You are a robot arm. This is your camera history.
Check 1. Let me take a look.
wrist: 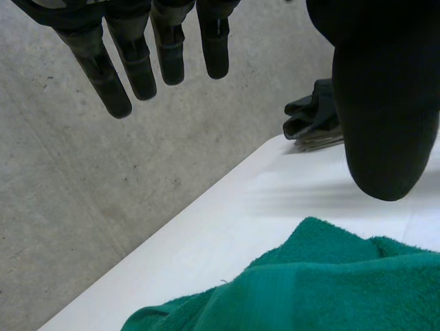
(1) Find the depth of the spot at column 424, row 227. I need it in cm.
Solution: approximately 28.7 cm
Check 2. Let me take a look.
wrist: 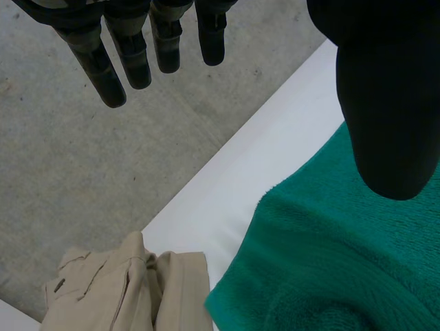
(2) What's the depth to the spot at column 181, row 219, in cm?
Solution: approximately 50.9 cm
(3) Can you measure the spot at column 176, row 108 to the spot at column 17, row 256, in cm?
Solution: approximately 47.0 cm
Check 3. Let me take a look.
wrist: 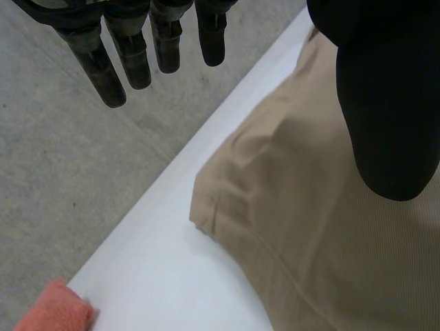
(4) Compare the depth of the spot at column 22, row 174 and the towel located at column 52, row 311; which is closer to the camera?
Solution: the towel located at column 52, row 311
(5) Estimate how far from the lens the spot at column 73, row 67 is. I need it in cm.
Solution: approximately 56.0 cm
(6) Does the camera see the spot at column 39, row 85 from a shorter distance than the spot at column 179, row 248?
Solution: no
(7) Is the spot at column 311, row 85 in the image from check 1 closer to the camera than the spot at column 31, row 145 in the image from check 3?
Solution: no
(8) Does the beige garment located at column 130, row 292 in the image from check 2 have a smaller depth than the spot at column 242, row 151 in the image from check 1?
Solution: yes
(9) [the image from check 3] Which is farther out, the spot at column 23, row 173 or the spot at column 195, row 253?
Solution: the spot at column 23, row 173
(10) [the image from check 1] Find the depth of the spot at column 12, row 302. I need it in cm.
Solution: approximately 49.7 cm
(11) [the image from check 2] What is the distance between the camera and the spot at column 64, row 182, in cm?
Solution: approximately 58.3 cm
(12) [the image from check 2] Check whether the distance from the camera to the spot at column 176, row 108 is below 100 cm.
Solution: yes
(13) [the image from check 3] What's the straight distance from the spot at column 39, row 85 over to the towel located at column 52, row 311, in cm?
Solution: approximately 43.4 cm
